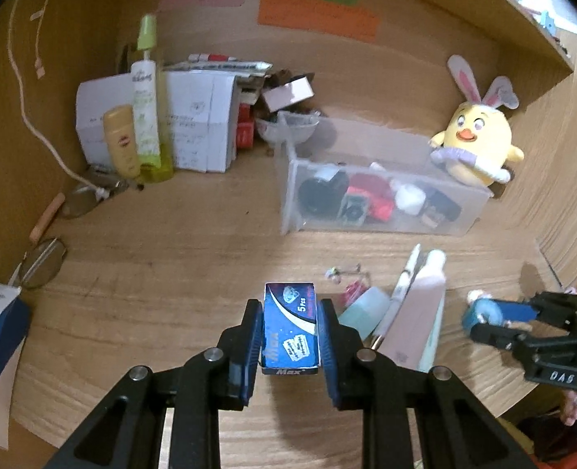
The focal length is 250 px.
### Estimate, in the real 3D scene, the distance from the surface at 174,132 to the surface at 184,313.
distance from the surface at 174,132 to the surface at 184,313 is roughly 0.236 m

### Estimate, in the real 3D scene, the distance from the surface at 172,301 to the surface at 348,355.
distance from the surface at 172,301 to the surface at 348,355 is roughly 0.146 m

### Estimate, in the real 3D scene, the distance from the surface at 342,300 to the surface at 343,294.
distance from the surface at 342,300 to the surface at 343,294 is roughly 0.006 m

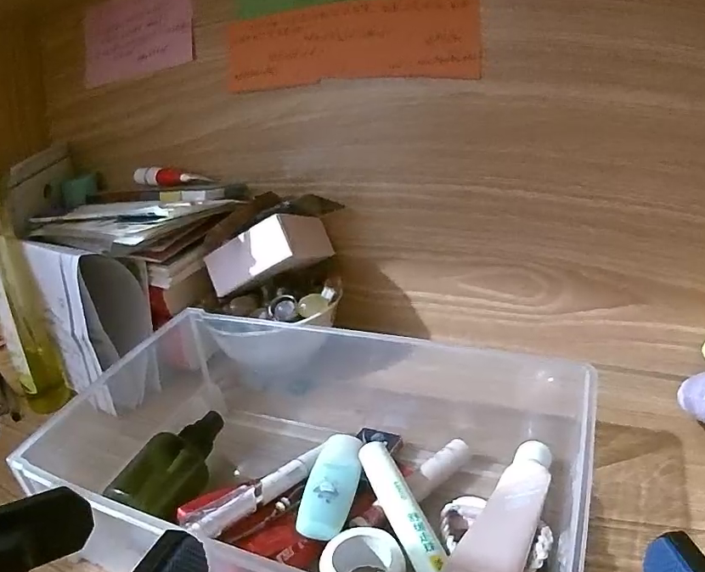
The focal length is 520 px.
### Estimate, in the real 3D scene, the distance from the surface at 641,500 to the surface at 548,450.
distance from the surface at 641,500 to the surface at 548,450 is roughly 0.064 m

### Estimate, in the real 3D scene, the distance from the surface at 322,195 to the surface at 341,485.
distance from the surface at 322,195 to the surface at 341,485 is roughly 0.242 m

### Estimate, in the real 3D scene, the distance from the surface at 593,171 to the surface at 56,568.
distance from the surface at 593,171 to the surface at 56,568 is roughly 0.419 m

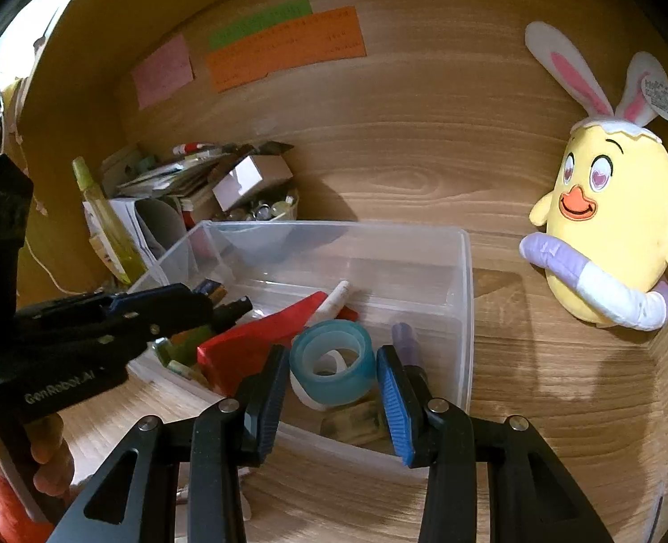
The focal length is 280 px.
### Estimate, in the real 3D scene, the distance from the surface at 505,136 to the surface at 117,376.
distance from the surface at 505,136 to the surface at 117,376 is roughly 0.351 m

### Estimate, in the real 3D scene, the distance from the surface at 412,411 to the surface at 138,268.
distance from the surface at 412,411 to the surface at 138,268 is roughly 0.404 m

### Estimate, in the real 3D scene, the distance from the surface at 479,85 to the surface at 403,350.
distance from the surface at 479,85 to the surface at 403,350 is roughly 0.260 m

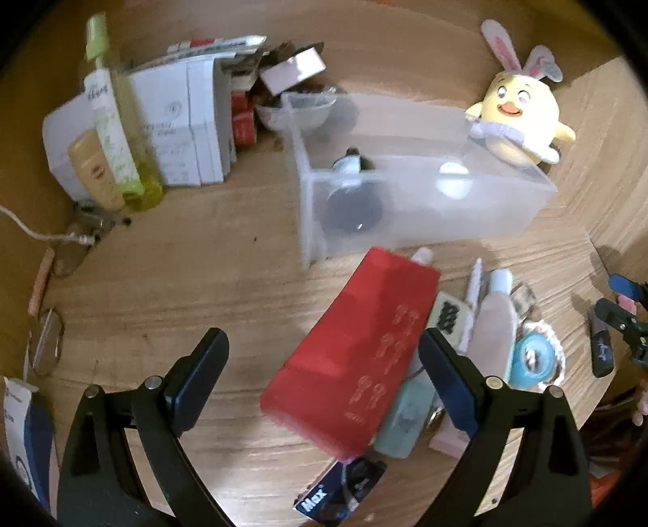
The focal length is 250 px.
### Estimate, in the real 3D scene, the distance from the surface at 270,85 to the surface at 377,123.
distance from the surface at 270,85 to the surface at 377,123 is roughly 0.132 m

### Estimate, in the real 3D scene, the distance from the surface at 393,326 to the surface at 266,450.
distance from the surface at 393,326 to the surface at 266,450 is roughly 0.100 m

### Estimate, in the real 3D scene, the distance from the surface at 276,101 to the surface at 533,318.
distance from the surface at 276,101 to the surface at 533,318 is roughly 0.352 m

